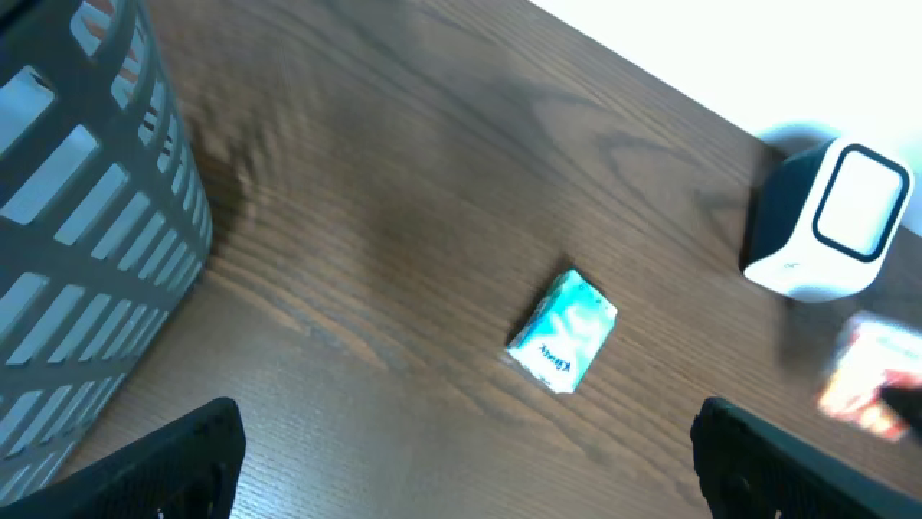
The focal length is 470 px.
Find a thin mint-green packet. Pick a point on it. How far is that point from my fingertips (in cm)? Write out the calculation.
Where the fingertips would meet: at (459, 426), depth ≈ 9.5 cm
Thin mint-green packet: at (555, 346), depth ≈ 32.7 cm
Forward = object depth − fingertip depth = 32.7 − 9.5 = 23.2 cm
Right of the fingertips ≈ 6.5 cm
Down from the fingertips ≈ 2.6 cm
Straight-line distance = √(forward² + right² + down²) = √(23.2² + 6.5² + 2.6²) = 24.2 cm
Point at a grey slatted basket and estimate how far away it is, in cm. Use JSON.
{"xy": [104, 203], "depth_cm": 18.3}
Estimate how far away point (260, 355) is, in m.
0.306
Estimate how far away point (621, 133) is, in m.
0.425
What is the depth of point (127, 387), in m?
0.283
